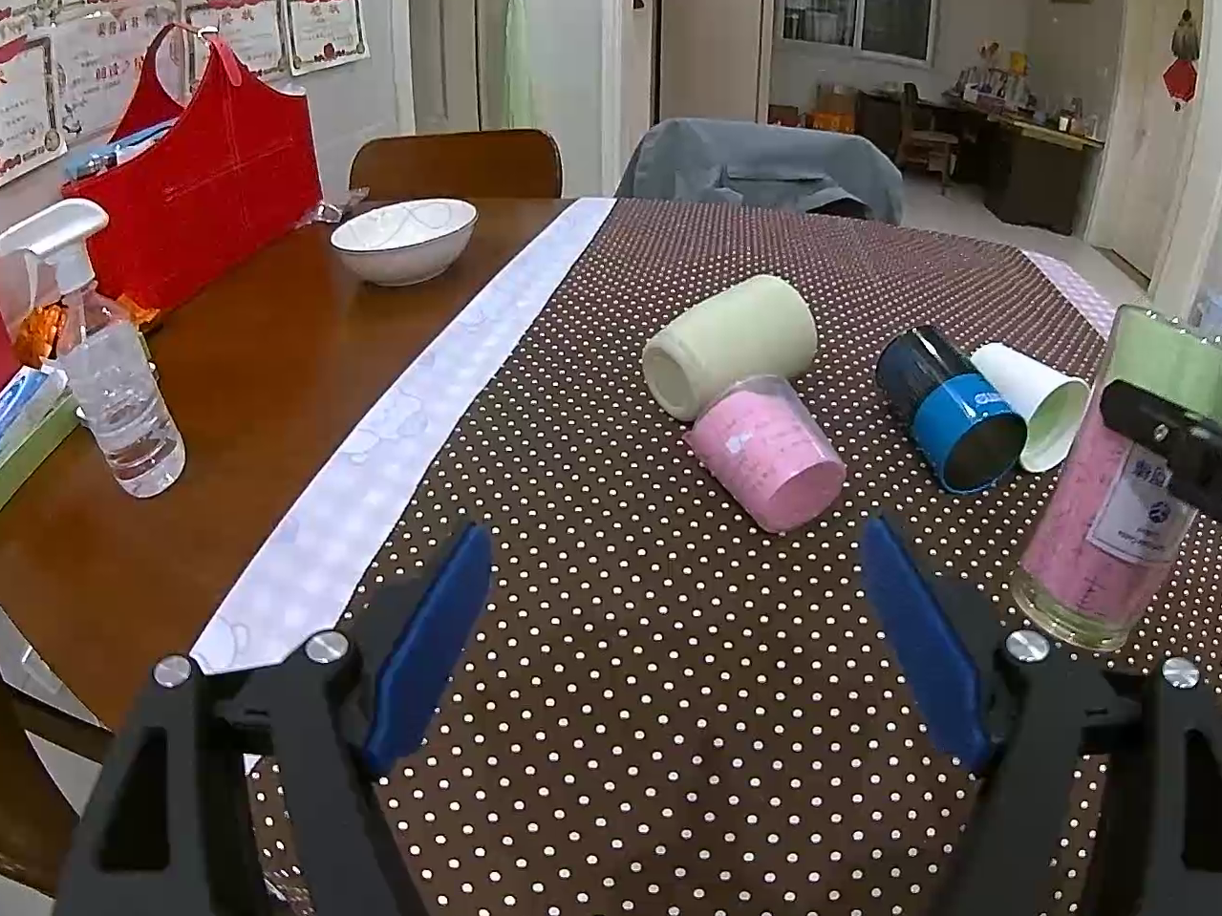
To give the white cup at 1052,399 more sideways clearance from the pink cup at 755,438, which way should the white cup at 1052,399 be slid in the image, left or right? right
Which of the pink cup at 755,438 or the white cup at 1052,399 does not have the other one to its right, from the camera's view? the white cup
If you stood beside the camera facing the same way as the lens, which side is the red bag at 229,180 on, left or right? left
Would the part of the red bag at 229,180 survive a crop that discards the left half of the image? no
